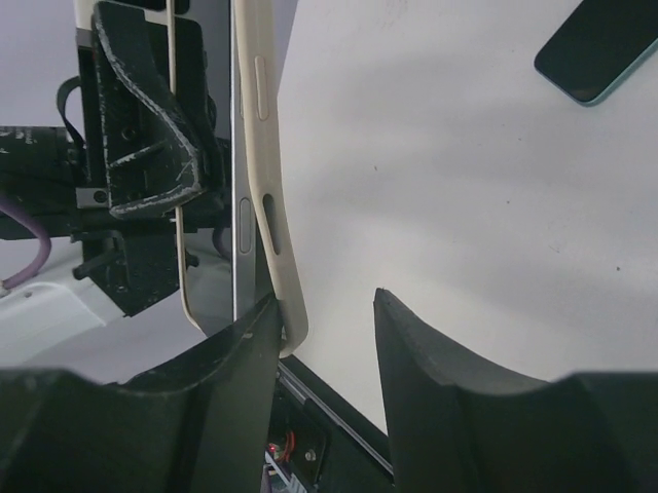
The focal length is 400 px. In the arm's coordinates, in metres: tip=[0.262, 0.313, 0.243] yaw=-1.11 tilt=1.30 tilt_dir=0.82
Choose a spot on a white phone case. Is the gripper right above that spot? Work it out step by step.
White phone case: at (254, 15)
Spot straight below the gripper: (581, 321)
Offset right in the picture ≈ 0.031 m (measured in the arm's xy plane; from this camera angle, the point appears left of the landing spot)
Offset up in the picture ≈ 0.075 m
Picture right, in the arm's axes = (cos(yaw), sin(yaw)) = (cos(-1.11), sin(-1.11)) = (0.445, -0.896)
Picture up, in the arm's axes = (-sin(yaw), cos(yaw)) = (0.896, 0.445)
Move = offset right × picture right + offset up × picture up = 0.031 × (0.445, -0.896) + 0.075 × (0.896, 0.445) = (0.081, 0.006) m
Goal = tip + move = (0.262, 0.313) + (0.081, 0.006) = (0.343, 0.319) m
Distance to move = √(0.081² + 0.006²) = 0.081 m
Lined up (within 0.02 m)? 0.081 ≥ 0.02, so no
